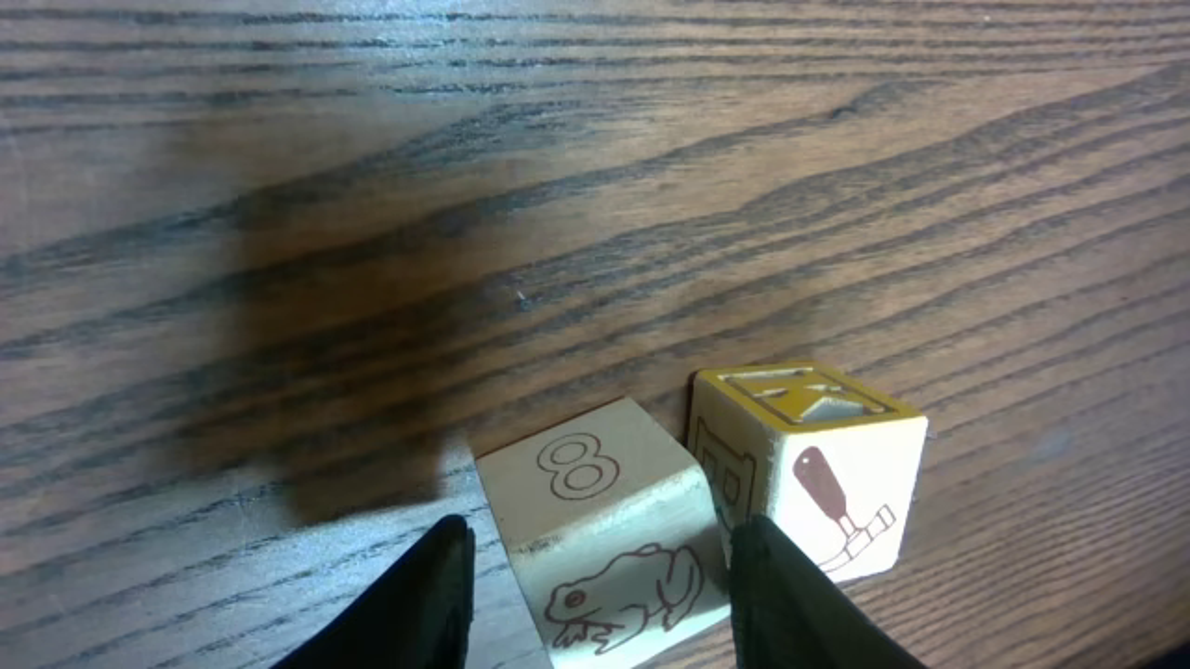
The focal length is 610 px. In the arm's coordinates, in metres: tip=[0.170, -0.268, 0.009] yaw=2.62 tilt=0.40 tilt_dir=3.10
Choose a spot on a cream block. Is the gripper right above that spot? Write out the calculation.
Cream block: pixel (594, 530)
Where the gripper would land: (591, 549)
Offset right in the picture ≈ -0.002 m
Offset up in the picture ≈ 0.008 m
Picture right, in the arm's axes = (cos(yaw), sin(yaw)) = (cos(2.62), sin(2.62)) = (-0.867, 0.498)
Picture up, in the arm's axes = (-sin(yaw), cos(yaw)) = (-0.498, -0.867)
Move = offset right × picture right + offset up × picture up = -0.002 × (-0.867, 0.498) + 0.008 × (-0.498, -0.867) = (-0.002, -0.008) m
Target = tip + move = (0.170, -0.268) + (-0.002, -0.008) = (0.168, -0.276) m
Length of the move = √((-0.002)² + (-0.008)²) = 0.008 m
Lined up (within 0.02 m)? 0.008 < 0.02, so yes
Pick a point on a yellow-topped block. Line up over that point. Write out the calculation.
Yellow-topped block: pixel (811, 463)
Where the gripper would land: (591, 549)
Offset right in the picture ≈ 0.032 m
Offset up in the picture ≈ 0.014 m
Picture right, in the arm's axes = (cos(yaw), sin(yaw)) = (cos(2.62), sin(2.62)) = (-0.867, 0.498)
Picture up, in the arm's axes = (-sin(yaw), cos(yaw)) = (-0.498, -0.867)
Move = offset right × picture right + offset up × picture up = 0.032 × (-0.867, 0.498) + 0.014 × (-0.498, -0.867) = (-0.035, 0.004) m
Target = tip + move = (0.170, -0.268) + (-0.035, 0.004) = (0.135, -0.264) m
Length of the move = √((-0.035)² + 0.004²) = 0.035 m
Lined up before the move (within 0.02 m)? 0.035 ≥ 0.02, so no
